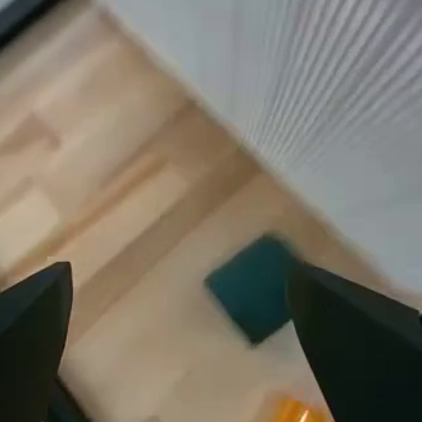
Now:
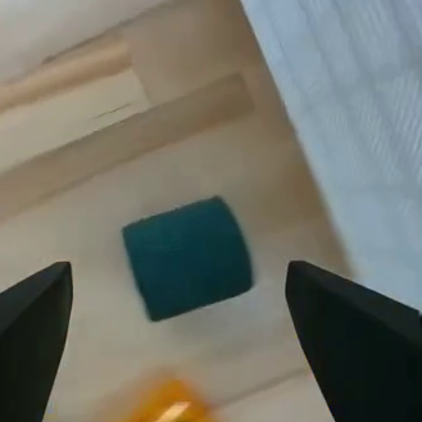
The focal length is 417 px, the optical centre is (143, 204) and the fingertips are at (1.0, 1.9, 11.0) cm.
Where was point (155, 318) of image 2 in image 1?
[255, 344]
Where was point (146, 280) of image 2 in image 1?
[236, 313]
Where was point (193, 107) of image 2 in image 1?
[222, 177]
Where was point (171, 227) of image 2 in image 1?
[240, 267]
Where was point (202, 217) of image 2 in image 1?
[259, 254]
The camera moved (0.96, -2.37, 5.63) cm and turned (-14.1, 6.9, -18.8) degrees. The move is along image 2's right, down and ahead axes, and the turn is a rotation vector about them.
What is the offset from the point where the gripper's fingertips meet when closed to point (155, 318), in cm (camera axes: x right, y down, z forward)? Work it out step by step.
Same point in image 1: (255, 344)
Lens distortion: small
Corrected for the turn = (255, 344) rotated by (14.1, -6.9, 18.8) degrees = (168, 255)
Parallax in y = 255 − 318 = -63 px
Pixels from centre = 255 − 204 = 51 px
Depth = (focal length × move down − pixels from centre × move ahead) ÷ parallax = (417 × (-2.37) − 51 × 5.63) ÷ (-63) = (-988.29 − 287.13) ÷ (-63) = -1275.42 ÷ (-63) = 20.2 cm
Right of the camera = (x − centre x) × depth ÷ focal length = (155 − 143) × 20.2 ÷ 417 = 0.6 cm
Down from the camera = (y − centre y) × depth ÷ focal length = (318 − 204) × 20.2 ÷ 417 = 5.5 cm
Offset = (right, down, depth) − fingertips = (0.6, 5.5, 20.2) − (1.0, 1.9, 11.0) = (-0.4, 3.6, 9.2) cm
Between the fingers? no
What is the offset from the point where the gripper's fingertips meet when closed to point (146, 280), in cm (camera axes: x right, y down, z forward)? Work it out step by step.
Same point in image 1: (236, 313)
Lens distortion: small
Corrected for the turn = (236, 313) rotated by (14.1, -6.9, 18.8) degrees = (161, 223)
Parallax in y = 223 − 280 = -57 px
Pixels from centre = 223 − 204 = 19 px
Depth = (focal length × move down − pixels from centre × move ahead) ÷ parallax = (417 × (-2.37) − 19 × 5.63) ÷ (-57) = (-988.29 − 106.97) ÷ (-57) = -1095.26 ÷ (-57) = 19.2 cm
Right of the camera = (x − centre x) × depth ÷ focal length = (146 − 143) × 19.2 ÷ 417 = 0.1 cm
Down from the camera = (y − centre y) × depth ÷ focal length = (280 − 204) × 19.2 ÷ 417 = 3.5 cm
Offset = (right, down, depth) − fingertips = (0.1, 3.5, 19.2) − (1.0, 1.9, 11.0) = (-0.9, 1.6, 8.2) cm
Between the fingers? no
